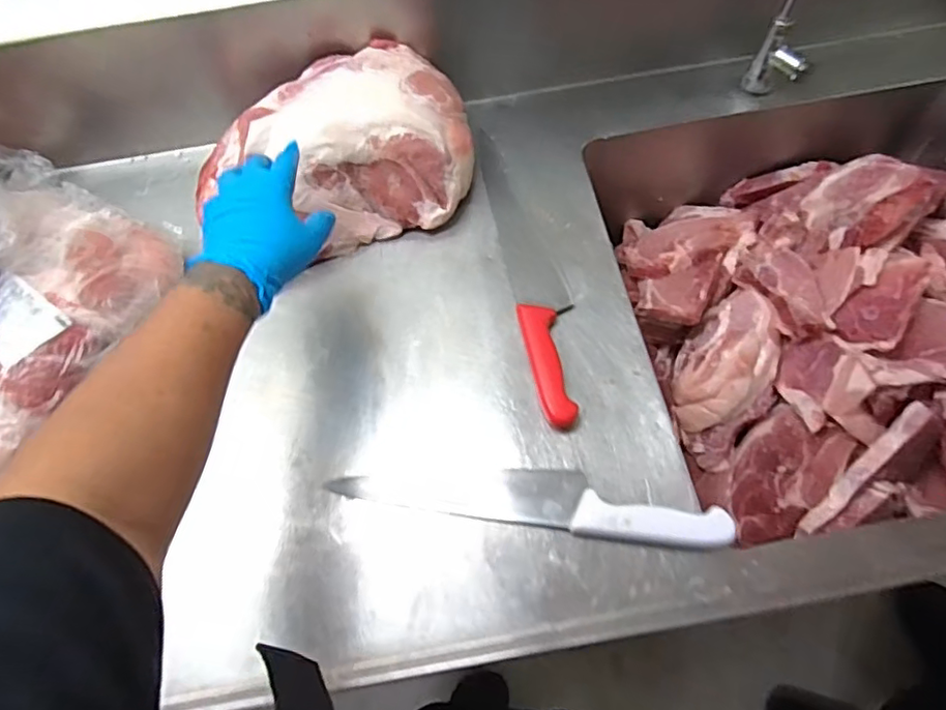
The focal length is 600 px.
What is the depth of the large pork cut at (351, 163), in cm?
69.3
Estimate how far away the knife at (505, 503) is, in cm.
55.4
